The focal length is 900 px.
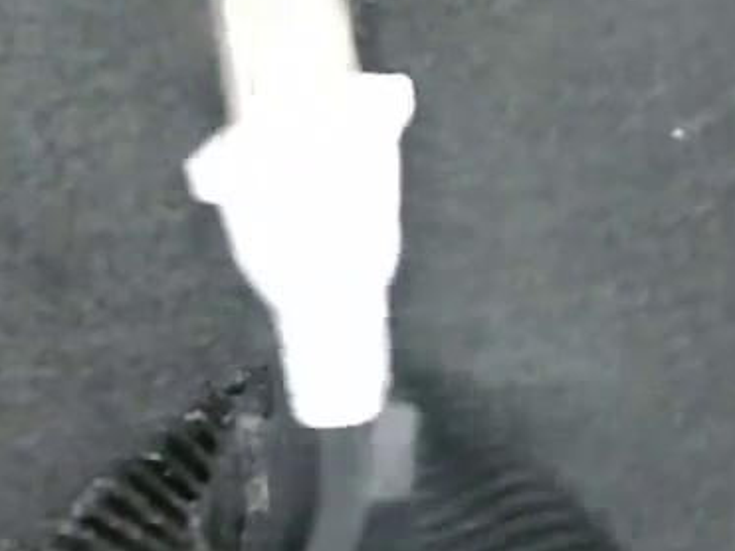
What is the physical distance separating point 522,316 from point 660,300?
0.018 metres

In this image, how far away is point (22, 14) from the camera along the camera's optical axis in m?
0.095

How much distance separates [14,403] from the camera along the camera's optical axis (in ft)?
0.390

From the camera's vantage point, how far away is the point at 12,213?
4.17 inches

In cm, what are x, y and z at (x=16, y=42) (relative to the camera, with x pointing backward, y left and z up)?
(-9.6, 3.8, 2.5)

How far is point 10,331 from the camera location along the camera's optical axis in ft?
0.373

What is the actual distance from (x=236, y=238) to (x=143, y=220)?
20 mm

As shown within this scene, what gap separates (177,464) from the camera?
107 millimetres

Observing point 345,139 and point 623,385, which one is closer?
point 345,139

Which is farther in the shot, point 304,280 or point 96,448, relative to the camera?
point 96,448

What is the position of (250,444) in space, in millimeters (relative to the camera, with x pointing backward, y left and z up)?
(-119, 16, -23)

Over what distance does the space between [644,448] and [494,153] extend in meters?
0.053

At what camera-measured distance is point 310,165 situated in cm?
8.9

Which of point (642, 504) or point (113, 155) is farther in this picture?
point (642, 504)

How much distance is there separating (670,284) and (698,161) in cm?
1.7

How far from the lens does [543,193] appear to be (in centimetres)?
11.2

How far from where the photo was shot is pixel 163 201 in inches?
4.21
